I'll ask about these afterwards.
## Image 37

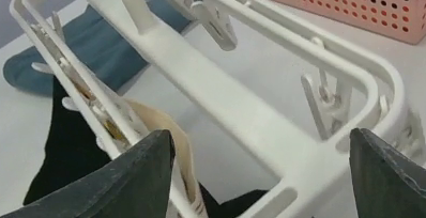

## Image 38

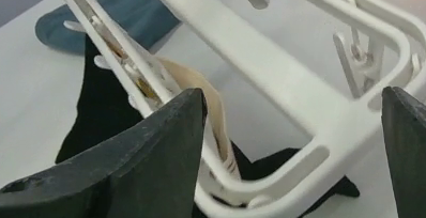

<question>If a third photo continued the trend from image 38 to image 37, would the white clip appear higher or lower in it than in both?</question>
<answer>Lower</answer>
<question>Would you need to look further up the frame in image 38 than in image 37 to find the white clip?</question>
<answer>Yes</answer>
